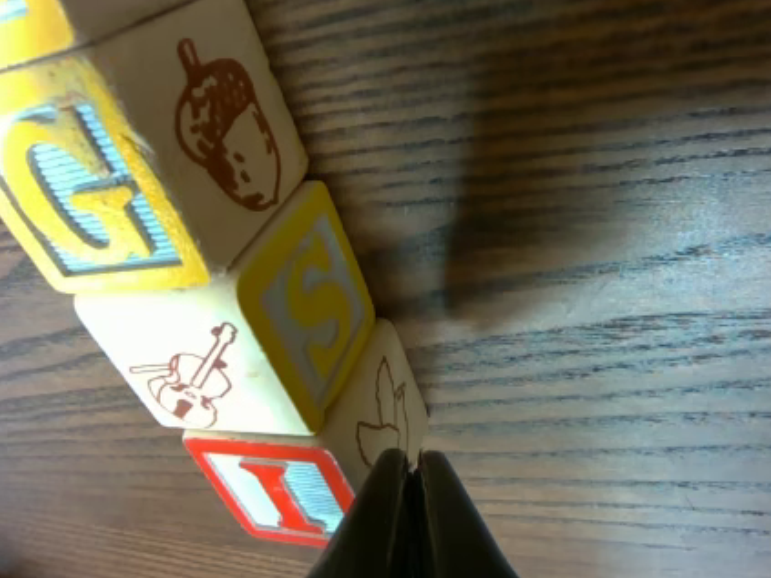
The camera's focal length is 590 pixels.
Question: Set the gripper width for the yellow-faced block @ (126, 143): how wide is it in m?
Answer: 0.041 m wide.

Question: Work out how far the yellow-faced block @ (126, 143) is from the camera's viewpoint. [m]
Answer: Maybe 0.067 m.

